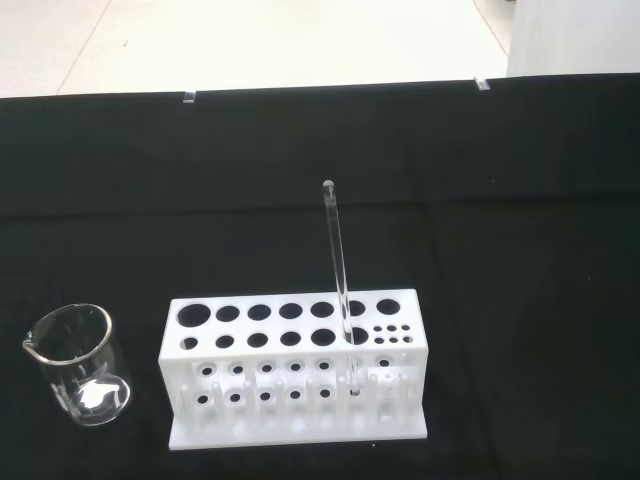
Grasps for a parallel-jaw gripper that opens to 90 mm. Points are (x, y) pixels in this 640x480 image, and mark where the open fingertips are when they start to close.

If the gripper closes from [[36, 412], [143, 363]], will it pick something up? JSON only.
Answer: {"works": false, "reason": "slips"}

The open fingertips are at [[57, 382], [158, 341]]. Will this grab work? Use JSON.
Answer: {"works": false, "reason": "finger_hits_object"}

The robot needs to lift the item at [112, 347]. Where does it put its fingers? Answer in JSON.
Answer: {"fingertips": [[25, 380], [127, 334]]}

